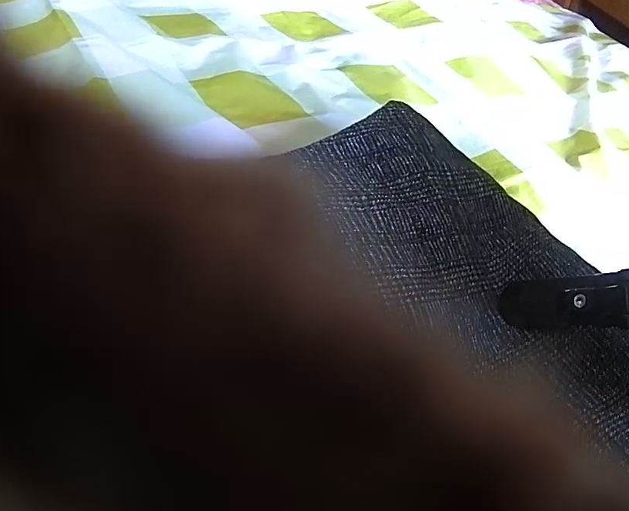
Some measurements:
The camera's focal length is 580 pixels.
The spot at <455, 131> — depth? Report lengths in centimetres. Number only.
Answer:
37.0
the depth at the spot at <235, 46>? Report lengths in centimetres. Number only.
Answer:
39.0
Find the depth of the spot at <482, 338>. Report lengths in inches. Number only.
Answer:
8.0
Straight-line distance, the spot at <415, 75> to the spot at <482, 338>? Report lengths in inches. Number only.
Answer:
10.8
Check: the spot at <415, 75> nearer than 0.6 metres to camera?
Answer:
Yes
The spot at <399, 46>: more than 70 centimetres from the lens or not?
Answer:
No
